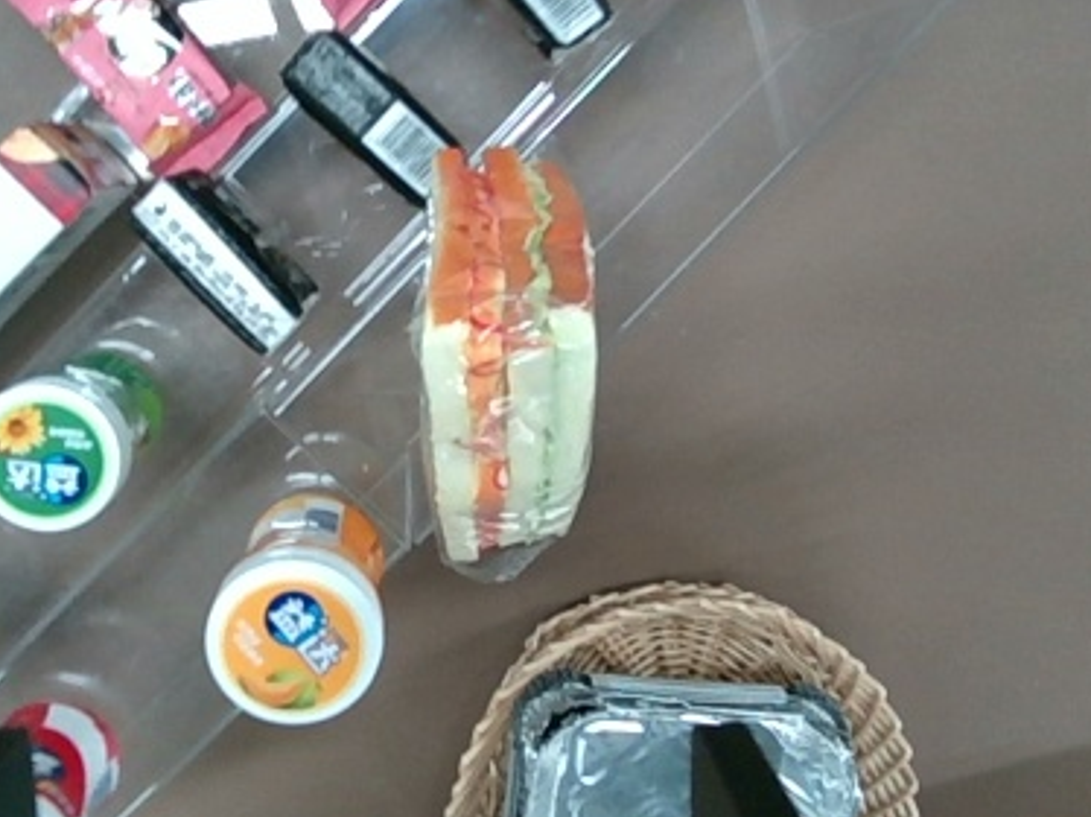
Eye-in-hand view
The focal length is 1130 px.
<question>Determine whether the sandwich at (506,357) is narrower than 0.93 in.</question>
<answer>No.</answer>
<question>Given the wicker basket at (669,655) and the orange-lidded cup at (299,637), return the one farther from the camera.</question>
<answer>wicker basket</answer>
<question>What's the span of the sandwich at (506,357) along its longest direction? Measure in inches. No need to be exact. Leave out the unit.</question>
<answer>6</answer>
<question>Do you think the sandwich at (506,357) or the desk at (1016,202) is closer to the camera?</question>
<answer>sandwich</answer>
